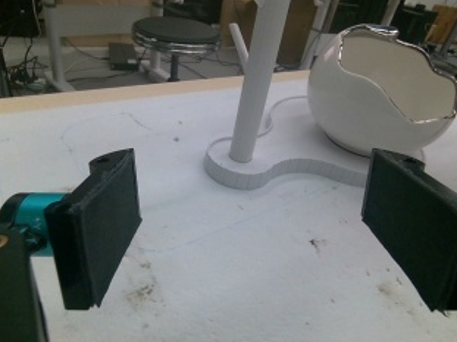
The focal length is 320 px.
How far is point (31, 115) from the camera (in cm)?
29.9
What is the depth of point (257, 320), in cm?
16.9
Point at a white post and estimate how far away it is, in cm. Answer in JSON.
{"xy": [274, 9], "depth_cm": 20.4}
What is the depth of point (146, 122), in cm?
32.0
